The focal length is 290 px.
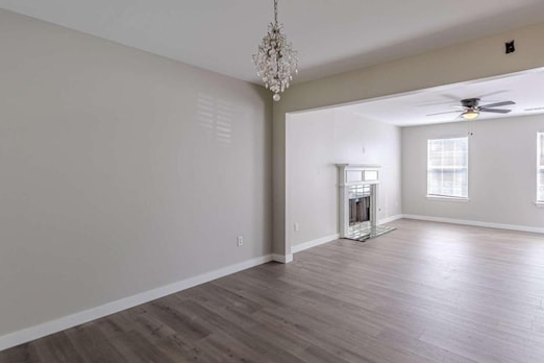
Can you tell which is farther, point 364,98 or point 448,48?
point 364,98

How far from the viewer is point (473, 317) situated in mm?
2634

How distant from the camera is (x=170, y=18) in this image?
7.89ft

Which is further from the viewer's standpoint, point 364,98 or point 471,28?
point 364,98

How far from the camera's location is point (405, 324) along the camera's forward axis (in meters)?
2.56

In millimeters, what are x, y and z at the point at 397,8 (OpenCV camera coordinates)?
(970, -1330, 2122)

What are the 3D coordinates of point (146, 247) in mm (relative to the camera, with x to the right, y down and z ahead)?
(-1327, 698, 3257)

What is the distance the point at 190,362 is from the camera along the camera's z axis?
2.24m

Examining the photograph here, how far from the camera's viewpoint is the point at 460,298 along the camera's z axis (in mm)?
3018

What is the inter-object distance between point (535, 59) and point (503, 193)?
17.3 ft

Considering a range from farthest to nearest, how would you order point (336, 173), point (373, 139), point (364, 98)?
1. point (373, 139)
2. point (336, 173)
3. point (364, 98)

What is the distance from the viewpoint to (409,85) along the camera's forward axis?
9.84 feet

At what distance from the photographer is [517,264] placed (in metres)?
3.98

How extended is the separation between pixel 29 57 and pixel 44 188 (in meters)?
1.08

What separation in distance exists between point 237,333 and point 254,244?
179 cm

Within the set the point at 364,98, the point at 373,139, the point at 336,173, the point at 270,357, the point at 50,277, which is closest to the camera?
the point at 270,357

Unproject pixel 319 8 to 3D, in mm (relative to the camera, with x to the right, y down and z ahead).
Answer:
(369, -1328, 2162)

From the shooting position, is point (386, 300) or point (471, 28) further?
point (386, 300)

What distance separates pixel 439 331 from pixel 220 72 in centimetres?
363

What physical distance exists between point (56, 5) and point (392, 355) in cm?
366

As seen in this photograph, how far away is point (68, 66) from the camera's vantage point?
8.86 feet

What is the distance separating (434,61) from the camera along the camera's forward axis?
2808 mm

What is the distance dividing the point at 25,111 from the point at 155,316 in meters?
2.12
